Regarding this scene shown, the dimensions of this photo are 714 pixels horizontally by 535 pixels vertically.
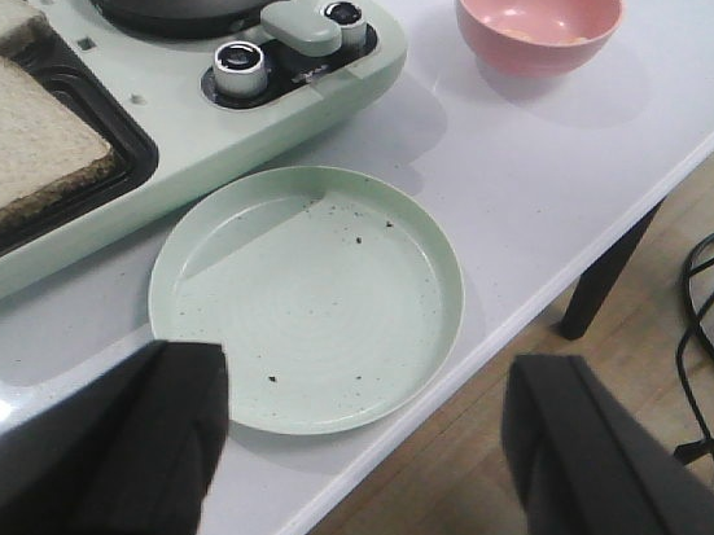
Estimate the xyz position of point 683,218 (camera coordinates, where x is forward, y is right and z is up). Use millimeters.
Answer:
(1466, 755, 114)

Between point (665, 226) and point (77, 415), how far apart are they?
1.556m

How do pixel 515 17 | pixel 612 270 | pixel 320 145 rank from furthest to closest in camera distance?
pixel 612 270
pixel 515 17
pixel 320 145

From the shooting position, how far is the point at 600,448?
0.287 feet

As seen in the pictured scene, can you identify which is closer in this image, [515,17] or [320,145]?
[320,145]

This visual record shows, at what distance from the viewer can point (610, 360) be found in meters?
1.256

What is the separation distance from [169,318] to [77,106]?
14.5 centimetres

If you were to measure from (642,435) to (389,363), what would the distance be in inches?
11.34

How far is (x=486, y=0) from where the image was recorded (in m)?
0.541

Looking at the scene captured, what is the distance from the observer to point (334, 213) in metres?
0.436

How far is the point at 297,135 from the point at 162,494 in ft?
1.202

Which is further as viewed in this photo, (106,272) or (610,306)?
(610,306)

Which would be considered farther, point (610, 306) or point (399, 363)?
point (610, 306)

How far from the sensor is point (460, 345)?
38.9 cm

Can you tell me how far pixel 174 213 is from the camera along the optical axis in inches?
16.91

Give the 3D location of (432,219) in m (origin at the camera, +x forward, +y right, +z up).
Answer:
(0.416, 0.049, 0.031)

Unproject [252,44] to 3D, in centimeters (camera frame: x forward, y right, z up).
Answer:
(41.2, -6.8, 14.4)

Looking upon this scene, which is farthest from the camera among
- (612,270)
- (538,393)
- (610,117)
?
(612,270)

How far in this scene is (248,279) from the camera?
0.403 m

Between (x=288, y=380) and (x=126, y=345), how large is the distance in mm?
98

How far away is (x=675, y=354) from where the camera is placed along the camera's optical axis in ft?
4.178

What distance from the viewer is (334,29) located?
394 millimetres

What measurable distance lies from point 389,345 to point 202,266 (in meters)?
0.127
